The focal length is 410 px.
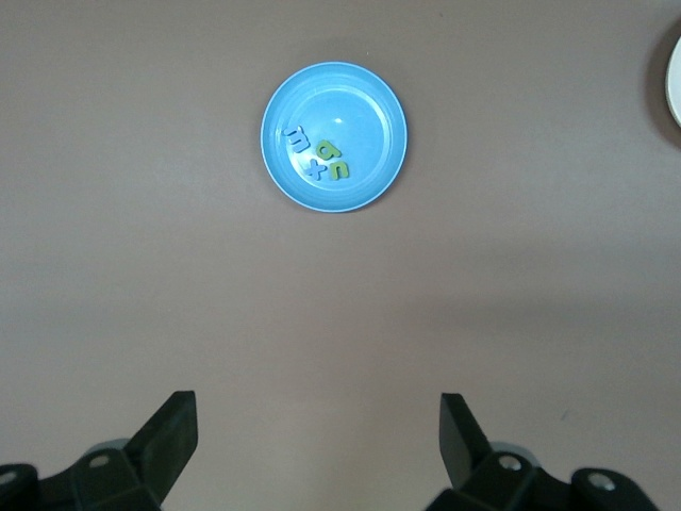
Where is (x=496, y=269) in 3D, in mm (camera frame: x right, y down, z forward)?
(220, 14, 593)

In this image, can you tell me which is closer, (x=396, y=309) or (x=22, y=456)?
(x=396, y=309)

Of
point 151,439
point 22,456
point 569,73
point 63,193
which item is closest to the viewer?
point 151,439

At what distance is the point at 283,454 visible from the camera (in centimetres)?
64.7

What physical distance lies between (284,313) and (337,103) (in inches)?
12.24

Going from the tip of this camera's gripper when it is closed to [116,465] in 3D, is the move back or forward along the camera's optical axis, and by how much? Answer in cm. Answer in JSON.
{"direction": "back", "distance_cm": 6.2}

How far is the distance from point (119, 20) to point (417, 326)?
2.003 feet

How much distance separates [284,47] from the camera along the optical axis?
1.874ft

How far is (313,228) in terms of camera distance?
60.0 cm

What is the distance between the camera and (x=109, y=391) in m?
0.650

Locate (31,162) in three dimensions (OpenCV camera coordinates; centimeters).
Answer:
(-46.7, -14.6, 61.1)

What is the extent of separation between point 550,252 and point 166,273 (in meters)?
0.565

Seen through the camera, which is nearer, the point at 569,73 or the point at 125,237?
the point at 569,73

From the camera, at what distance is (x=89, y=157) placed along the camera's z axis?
0.605 m

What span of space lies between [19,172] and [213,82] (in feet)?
1.071

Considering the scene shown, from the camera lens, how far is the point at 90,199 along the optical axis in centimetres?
61.3

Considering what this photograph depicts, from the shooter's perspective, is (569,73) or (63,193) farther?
(63,193)

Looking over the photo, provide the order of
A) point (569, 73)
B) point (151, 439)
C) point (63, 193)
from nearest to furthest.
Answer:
point (151, 439) → point (569, 73) → point (63, 193)

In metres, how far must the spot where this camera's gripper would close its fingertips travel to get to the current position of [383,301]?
0.448

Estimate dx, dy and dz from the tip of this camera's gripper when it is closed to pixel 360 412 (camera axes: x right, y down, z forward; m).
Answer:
(0.035, 0.171, 0.467)

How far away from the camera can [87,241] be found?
0.621m

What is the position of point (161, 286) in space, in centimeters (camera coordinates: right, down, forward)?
(-27.7, 4.1, 62.4)

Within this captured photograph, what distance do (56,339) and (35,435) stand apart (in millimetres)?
172

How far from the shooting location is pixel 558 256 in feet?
1.920

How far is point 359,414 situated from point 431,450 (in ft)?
0.411

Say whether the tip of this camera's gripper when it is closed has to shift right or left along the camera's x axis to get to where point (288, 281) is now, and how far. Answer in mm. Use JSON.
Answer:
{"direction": "left", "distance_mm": 71}

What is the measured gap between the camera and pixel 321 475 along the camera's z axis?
2.125 feet
